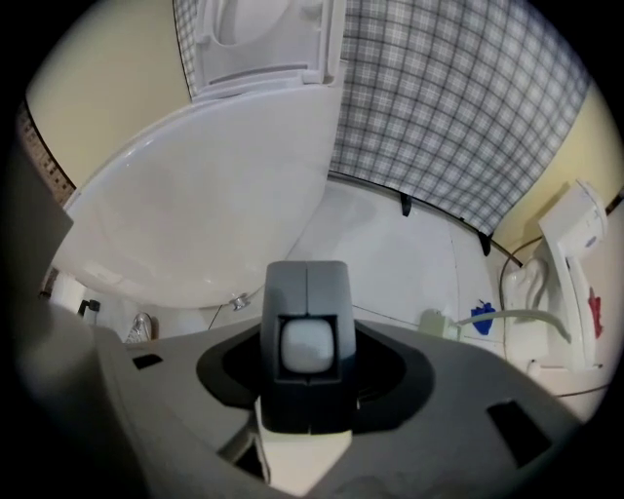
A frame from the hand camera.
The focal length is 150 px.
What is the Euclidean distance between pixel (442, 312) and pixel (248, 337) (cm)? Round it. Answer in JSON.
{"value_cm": 60}

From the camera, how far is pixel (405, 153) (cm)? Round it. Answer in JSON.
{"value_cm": 46}

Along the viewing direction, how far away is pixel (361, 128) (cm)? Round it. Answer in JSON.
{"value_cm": 45}

